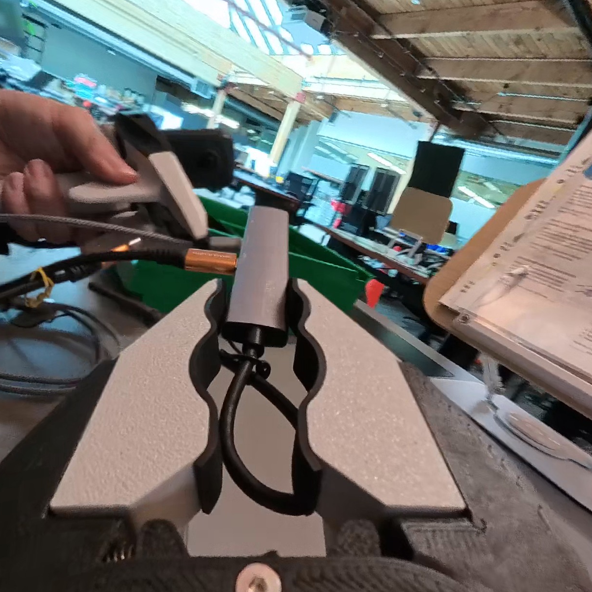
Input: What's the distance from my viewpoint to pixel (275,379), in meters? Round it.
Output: 0.36 meters.
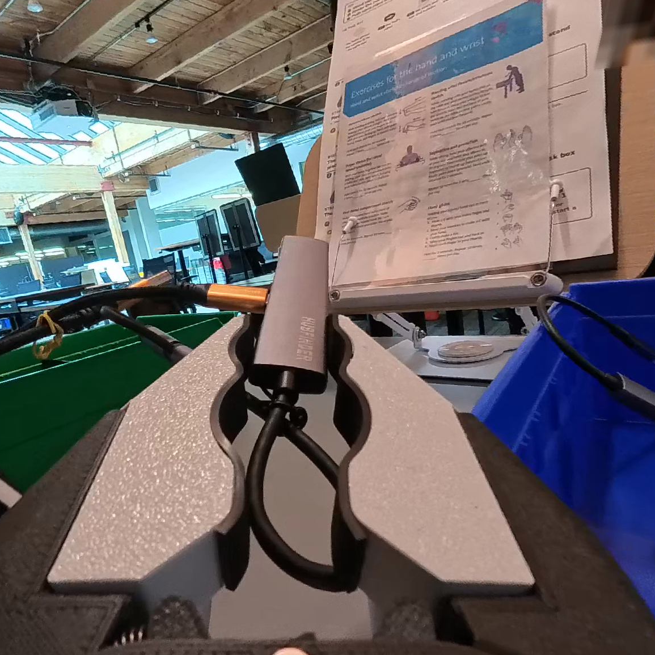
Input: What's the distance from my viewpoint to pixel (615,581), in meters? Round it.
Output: 0.06 meters.
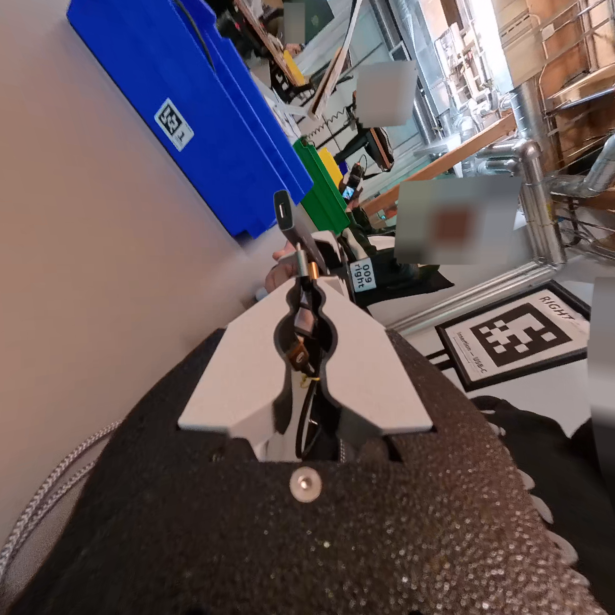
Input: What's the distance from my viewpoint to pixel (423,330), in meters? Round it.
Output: 4.00 meters.
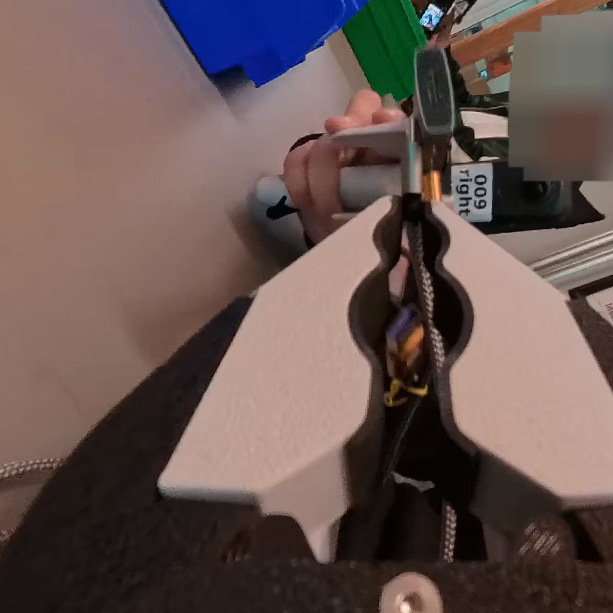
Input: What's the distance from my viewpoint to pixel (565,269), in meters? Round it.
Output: 3.81 meters.
